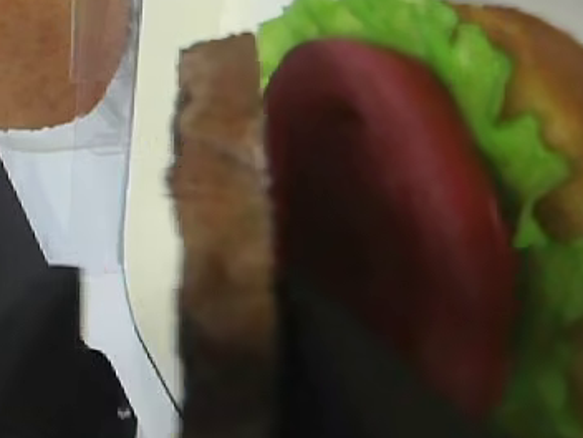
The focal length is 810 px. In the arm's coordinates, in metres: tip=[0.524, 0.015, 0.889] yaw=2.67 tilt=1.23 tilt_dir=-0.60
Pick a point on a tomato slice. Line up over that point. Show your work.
Tomato slice: pixel (391, 219)
Going straight down, the gripper lands at: (397, 275)
Offset right in the image ≈ -0.002 m
Offset up in the image ≈ 0.009 m
Image right, in the arm's axes = (cos(yaw), sin(yaw)) = (cos(2.67), sin(2.67)) = (-0.891, 0.454)
Image up, in the arm's axes = (-sin(yaw), cos(yaw)) = (-0.454, -0.891)
Move = offset right × image right + offset up × image up = -0.002 × (-0.891, 0.454) + 0.009 × (-0.454, -0.891) = (-0.002, -0.009) m
Goal = tip + move = (0.524, 0.015) + (-0.002, -0.009) = (0.522, 0.006) m
Distance to move = √((-0.002)² + (-0.009)²) = 0.009 m
Lined up before moving (within 0.02 m)? 0.009 < 0.02, so yes
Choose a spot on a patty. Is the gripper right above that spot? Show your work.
Patty: pixel (226, 319)
Going straight down, the gripper lands at: (397, 275)
Offset right in the image ≈ 0.019 m (measured in the arm's xy plane; from this camera angle, the point appears left of the landing spot)
Offset up in the image ≈ 0.007 m (measured in the arm's xy plane; from this camera angle, the point appears below the landing spot)
Image right, in the arm's axes = (cos(yaw), sin(yaw)) = (cos(2.67), sin(2.67)) = (-0.891, 0.454)
Image up, in the arm's axes = (-sin(yaw), cos(yaw)) = (-0.454, -0.891)
Move = offset right × image right + offset up × image up = 0.019 × (-0.891, 0.454) + 0.007 × (-0.454, -0.891) = (-0.020, 0.002) m
Goal = tip + move = (0.524, 0.015) + (-0.020, 0.002) = (0.504, 0.017) m
Distance to move = √((-0.020)² + 0.002²) = 0.02010 m
Lined up (within 0.02 m)? 0.02010 ≥ 0.02, so no
